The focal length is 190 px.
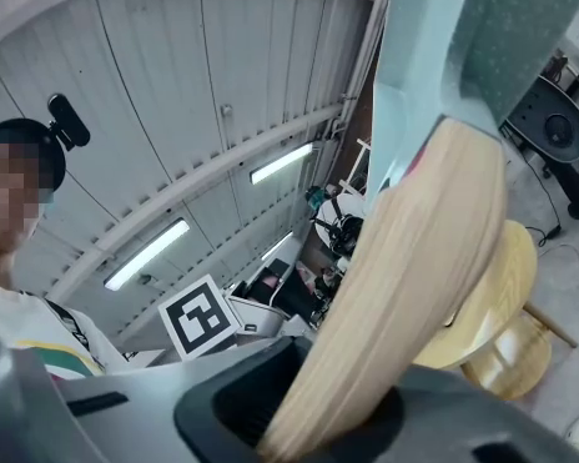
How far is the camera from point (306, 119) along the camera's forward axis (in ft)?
9.473

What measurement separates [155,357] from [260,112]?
6317mm

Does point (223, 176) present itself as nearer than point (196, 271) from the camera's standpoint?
Yes

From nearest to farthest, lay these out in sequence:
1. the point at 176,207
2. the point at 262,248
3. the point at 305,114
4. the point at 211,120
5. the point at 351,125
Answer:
the point at 211,120, the point at 176,207, the point at 305,114, the point at 351,125, the point at 262,248

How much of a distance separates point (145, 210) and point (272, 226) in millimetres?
3281

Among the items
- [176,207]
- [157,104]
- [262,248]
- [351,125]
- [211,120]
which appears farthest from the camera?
[262,248]

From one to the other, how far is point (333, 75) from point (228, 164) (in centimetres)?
236.0

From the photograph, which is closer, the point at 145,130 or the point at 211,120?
the point at 145,130

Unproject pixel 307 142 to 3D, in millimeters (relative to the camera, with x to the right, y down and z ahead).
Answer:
(284, -1424, 2884)

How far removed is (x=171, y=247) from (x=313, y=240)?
3.535 meters

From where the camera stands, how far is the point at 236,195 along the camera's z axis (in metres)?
3.150

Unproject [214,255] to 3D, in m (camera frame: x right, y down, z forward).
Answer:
(-1.578, 0.480, 3.752)

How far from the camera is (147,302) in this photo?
2.984 metres

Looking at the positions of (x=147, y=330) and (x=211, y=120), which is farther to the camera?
(x=147, y=330)

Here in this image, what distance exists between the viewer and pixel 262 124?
8.083 feet

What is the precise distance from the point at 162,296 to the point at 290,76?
4.320 meters

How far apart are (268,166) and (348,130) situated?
2196 millimetres

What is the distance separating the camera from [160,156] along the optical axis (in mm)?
1668

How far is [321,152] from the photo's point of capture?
373.7cm

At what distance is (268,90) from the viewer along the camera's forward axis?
6.878 ft

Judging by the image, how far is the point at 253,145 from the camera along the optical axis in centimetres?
242.8

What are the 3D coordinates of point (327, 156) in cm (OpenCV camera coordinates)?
(84.7, -169.4, 407.3)

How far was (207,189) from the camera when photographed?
2535 millimetres
